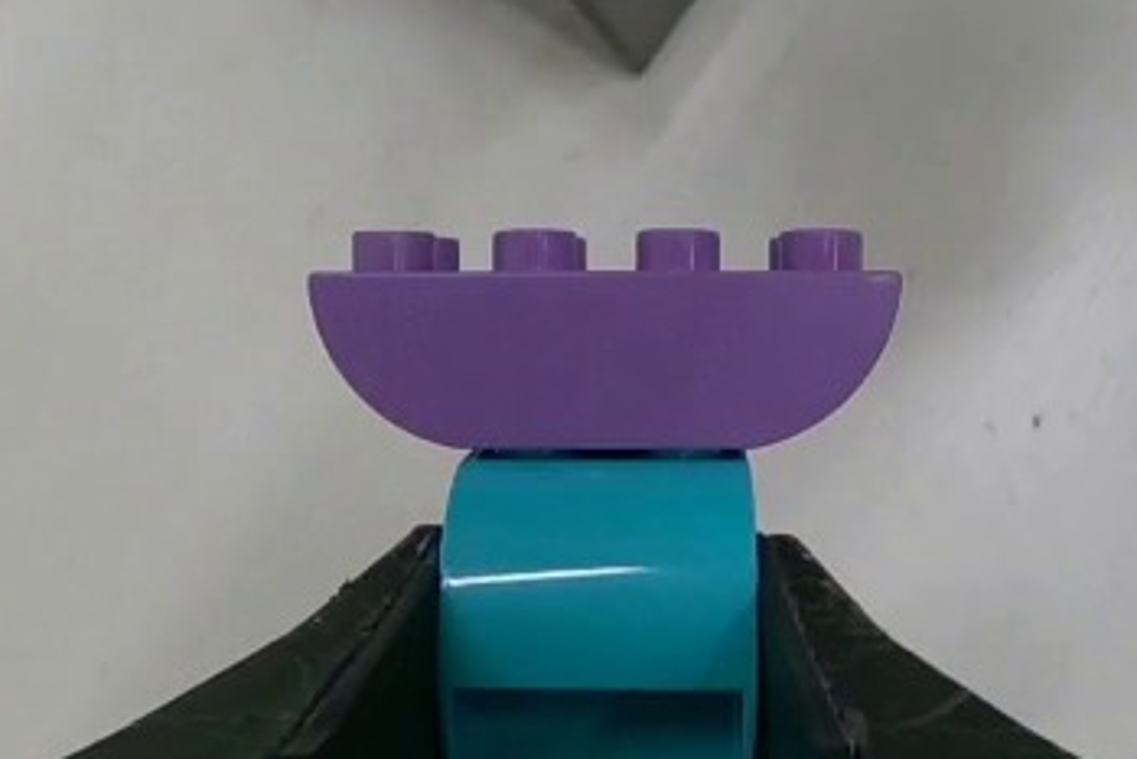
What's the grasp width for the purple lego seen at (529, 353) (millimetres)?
19 millimetres
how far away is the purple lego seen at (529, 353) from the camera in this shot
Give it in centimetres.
13.7 centimetres
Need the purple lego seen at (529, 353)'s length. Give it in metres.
0.060 metres
